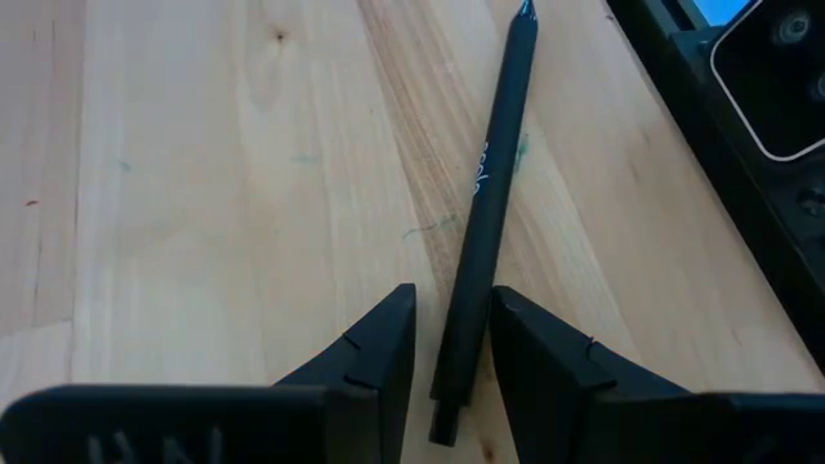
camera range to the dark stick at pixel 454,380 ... 4 in.
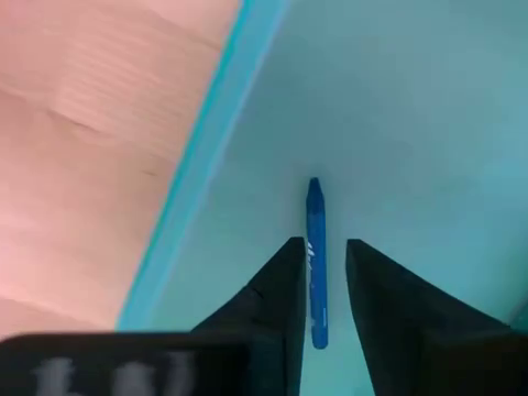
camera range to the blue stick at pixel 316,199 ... 6 in.
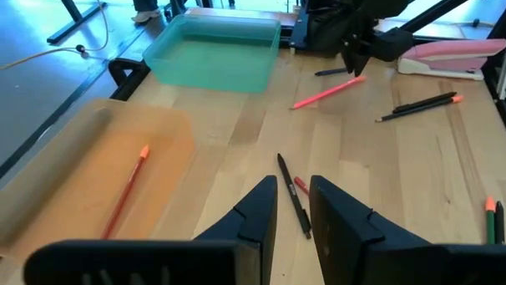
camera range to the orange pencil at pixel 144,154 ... 18 in.
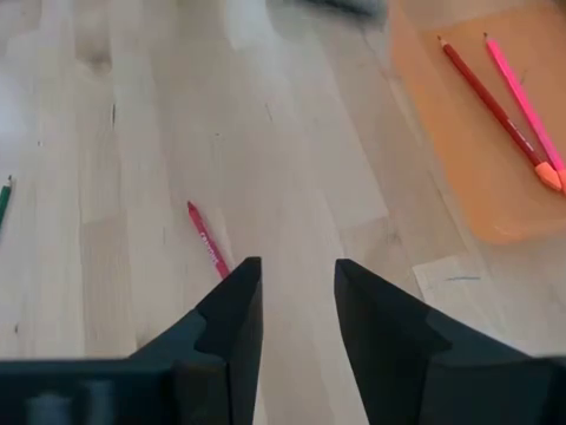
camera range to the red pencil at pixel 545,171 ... 12 in.
